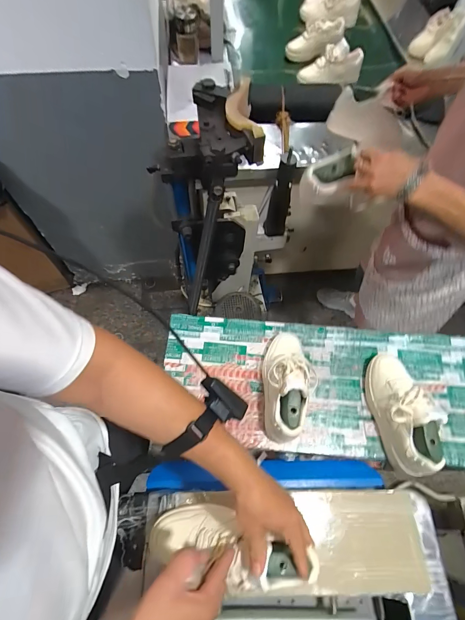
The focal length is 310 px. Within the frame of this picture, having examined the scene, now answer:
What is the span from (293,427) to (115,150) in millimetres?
1143

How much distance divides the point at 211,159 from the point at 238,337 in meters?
0.400

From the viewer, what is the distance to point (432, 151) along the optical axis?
2.385 feet

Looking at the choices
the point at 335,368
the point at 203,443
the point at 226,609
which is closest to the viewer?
the point at 203,443

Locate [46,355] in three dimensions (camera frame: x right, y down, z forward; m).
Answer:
(-0.165, 0.042, 0.266)

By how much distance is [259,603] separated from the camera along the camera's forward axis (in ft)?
1.674

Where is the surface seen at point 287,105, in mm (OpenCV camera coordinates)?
(199, -738, 1215)

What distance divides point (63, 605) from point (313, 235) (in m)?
1.353

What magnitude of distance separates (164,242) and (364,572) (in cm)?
135.3

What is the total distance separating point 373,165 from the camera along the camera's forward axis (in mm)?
619

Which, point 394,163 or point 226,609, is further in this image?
point 394,163

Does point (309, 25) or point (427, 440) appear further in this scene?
point (309, 25)

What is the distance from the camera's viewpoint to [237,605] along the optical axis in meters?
0.501

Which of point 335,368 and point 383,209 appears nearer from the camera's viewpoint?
point 335,368

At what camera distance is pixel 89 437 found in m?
0.465

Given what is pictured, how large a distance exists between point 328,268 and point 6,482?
5.083 ft

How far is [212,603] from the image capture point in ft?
1.065

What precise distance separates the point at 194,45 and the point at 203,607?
1.664m

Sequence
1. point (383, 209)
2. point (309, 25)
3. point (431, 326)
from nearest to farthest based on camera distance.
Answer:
point (431, 326)
point (383, 209)
point (309, 25)

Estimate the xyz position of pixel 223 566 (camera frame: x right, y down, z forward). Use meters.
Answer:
(-0.013, 0.344, 0.377)

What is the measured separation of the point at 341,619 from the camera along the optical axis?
1.524ft

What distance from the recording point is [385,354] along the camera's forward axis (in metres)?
0.741

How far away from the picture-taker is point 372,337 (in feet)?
2.597
